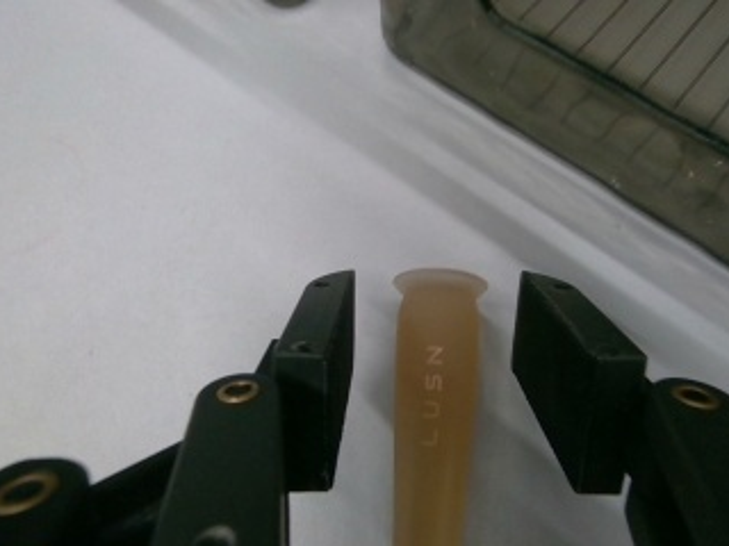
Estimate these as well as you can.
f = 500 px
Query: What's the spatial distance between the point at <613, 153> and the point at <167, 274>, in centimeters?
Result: Roughly 11.4 centimeters.
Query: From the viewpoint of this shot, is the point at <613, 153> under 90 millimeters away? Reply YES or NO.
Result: NO.
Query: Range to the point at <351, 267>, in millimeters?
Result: Roughly 124 millimeters.
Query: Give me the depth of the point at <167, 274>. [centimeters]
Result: Roughly 13.0 centimeters.
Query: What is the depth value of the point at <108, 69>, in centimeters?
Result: Roughly 15.9 centimeters.
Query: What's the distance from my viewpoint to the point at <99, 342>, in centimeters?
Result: Roughly 12.5 centimeters.
